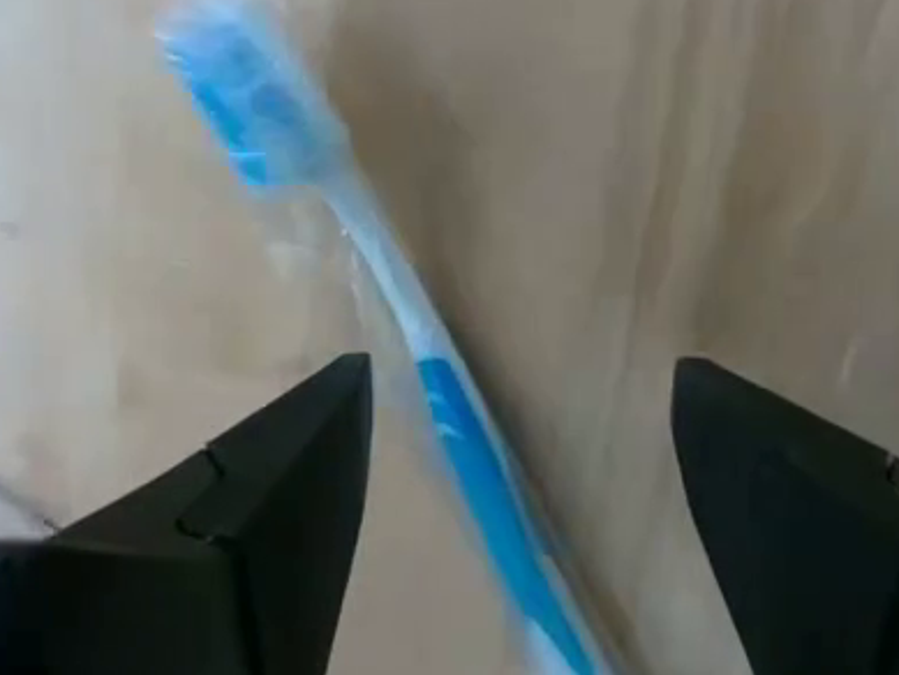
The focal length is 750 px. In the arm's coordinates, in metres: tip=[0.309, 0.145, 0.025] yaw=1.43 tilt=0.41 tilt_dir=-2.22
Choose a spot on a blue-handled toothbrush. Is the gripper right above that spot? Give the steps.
Blue-handled toothbrush: pixel (410, 322)
Going straight down, the gripper lands at: (556, 371)
Offset right in the image ≈ -0.026 m
Offset up in the image ≈ 0.007 m
Image right, in the arm's axes = (cos(yaw), sin(yaw)) = (cos(1.43), sin(1.43)) = (0.140, 0.990)
Image up, in the arm's axes = (-sin(yaw), cos(yaw)) = (-0.990, 0.140)
Move = offset right × image right + offset up × image up = -0.026 × (0.140, 0.990) + 0.007 × (-0.990, 0.140) = (-0.011, -0.025) m
New position = tip + move = (0.309, 0.145) + (-0.011, -0.025) = (0.298, 0.120) m
Distance to move = √((-0.011)² + (-0.025)²) = 0.027 m
Lined up (within 0.02 m)? 0.027 ≥ 0.02, so no
